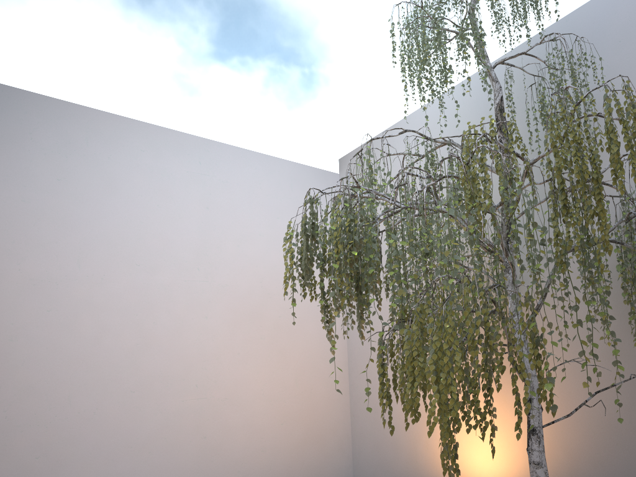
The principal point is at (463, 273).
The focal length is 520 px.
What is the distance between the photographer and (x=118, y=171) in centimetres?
372

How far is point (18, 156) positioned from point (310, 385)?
2.58 m

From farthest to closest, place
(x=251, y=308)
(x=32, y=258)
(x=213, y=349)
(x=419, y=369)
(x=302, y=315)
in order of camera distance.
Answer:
(x=302, y=315) > (x=251, y=308) > (x=213, y=349) > (x=32, y=258) > (x=419, y=369)

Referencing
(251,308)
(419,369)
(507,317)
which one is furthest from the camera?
(251,308)

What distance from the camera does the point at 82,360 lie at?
131 inches

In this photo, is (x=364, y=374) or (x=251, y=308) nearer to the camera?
(x=251, y=308)

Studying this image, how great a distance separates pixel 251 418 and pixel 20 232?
76.7 inches

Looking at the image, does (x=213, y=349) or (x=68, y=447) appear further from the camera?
(x=213, y=349)

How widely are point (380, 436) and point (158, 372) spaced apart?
176cm

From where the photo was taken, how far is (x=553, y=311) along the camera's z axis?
11.1 feet

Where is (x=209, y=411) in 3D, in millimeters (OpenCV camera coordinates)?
(-1853, 1009, 3828)

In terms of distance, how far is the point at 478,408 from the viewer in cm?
194

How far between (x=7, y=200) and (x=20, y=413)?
130cm

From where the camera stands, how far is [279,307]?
14.5 feet

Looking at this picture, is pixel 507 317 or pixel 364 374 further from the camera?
pixel 364 374

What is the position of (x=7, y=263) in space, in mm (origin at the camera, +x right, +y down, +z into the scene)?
(-2769, -65, 3161)

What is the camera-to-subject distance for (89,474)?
3.23 metres

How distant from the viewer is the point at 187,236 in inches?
157

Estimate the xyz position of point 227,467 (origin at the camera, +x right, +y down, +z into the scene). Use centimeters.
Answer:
(-172, 142, 384)

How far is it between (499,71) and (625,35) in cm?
100

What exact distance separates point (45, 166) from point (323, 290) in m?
2.33

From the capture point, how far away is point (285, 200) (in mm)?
4680

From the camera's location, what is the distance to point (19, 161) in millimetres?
3311
